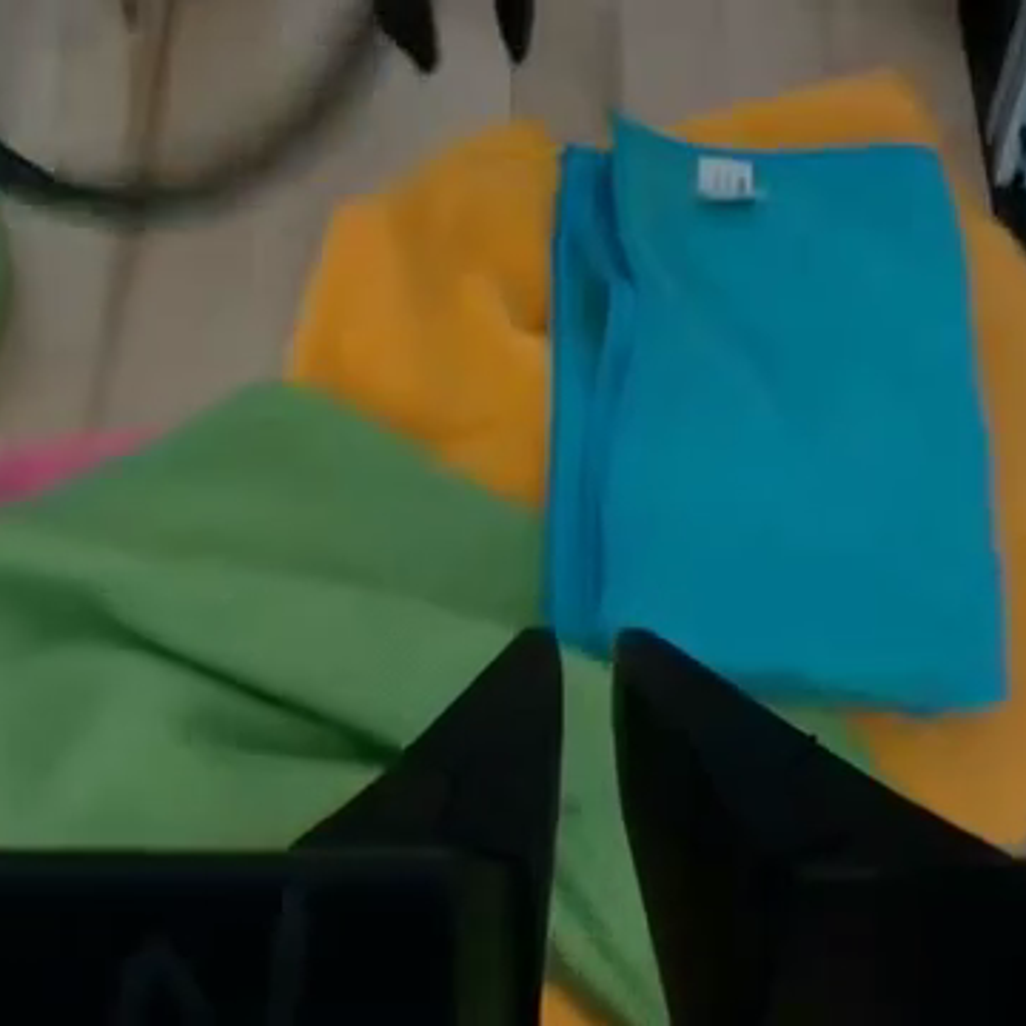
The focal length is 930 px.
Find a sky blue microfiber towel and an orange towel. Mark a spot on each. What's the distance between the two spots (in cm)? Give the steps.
Sky blue microfiber towel: at (773, 468), depth: about 29.3 cm
Orange towel: at (426, 317), depth: about 31.2 cm
Offset across the image: about 12.4 cm
Depth offset = 31.2 - 29.3 = 1.9 cm
Total distance = sqrt(offset across the image^2 + depth offset^2) = sqrt(12.4^2 + 1.9^2) = 12.5 cm
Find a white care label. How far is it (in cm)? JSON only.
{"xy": [728, 175], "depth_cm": 32.7}
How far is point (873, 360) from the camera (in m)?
0.308
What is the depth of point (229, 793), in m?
0.227
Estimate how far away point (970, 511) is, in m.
0.292
